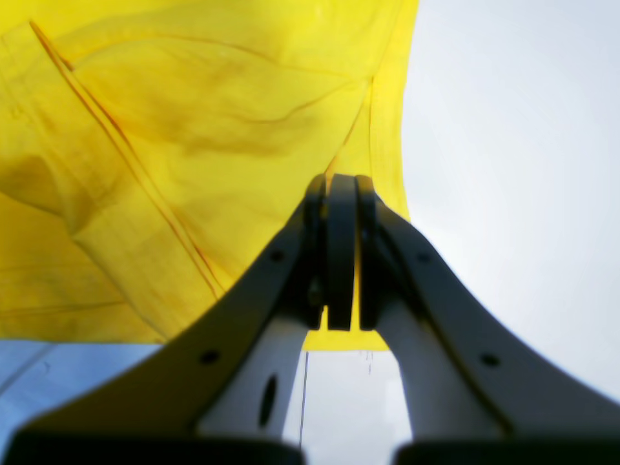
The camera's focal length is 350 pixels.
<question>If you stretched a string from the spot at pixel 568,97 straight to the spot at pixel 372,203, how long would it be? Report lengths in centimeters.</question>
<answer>14.0</answer>
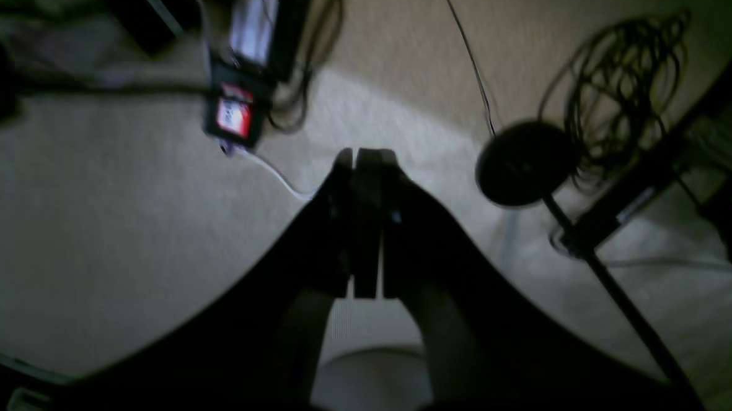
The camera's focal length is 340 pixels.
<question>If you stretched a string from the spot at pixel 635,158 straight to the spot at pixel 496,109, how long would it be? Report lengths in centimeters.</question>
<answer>16.0</answer>
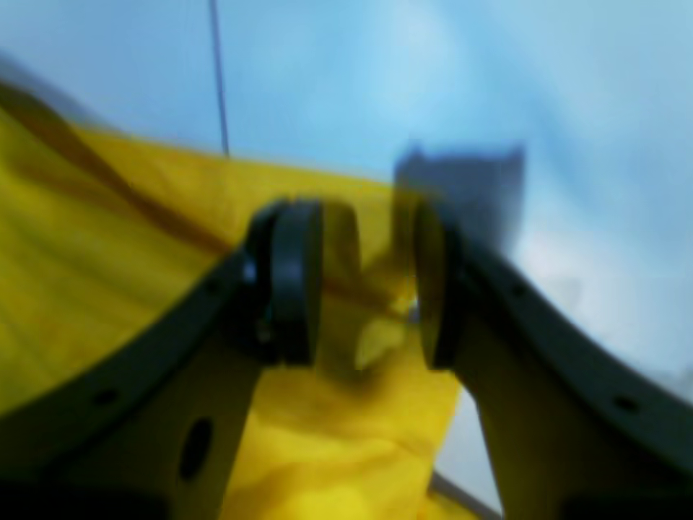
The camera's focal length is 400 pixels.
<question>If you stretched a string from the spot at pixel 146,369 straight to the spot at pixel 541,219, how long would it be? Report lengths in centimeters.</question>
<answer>13.7</answer>
